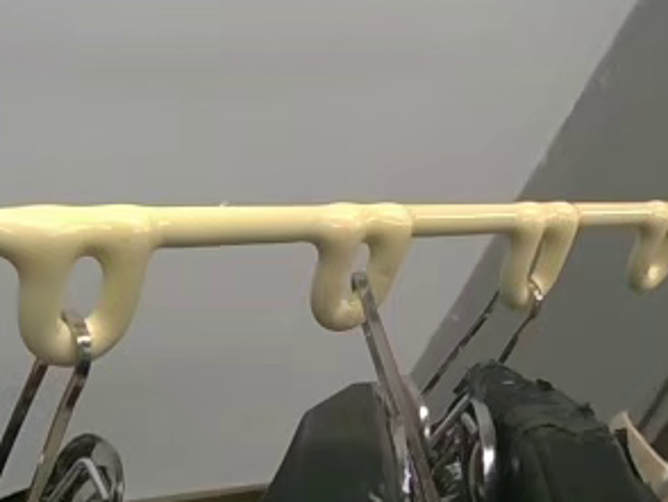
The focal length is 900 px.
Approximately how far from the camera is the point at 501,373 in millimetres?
94

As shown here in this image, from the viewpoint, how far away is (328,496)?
7.1 cm

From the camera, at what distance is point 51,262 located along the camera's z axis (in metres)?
0.11

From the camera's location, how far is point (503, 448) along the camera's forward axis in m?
0.08

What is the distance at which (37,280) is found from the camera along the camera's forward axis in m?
0.11

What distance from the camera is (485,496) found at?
8.3cm
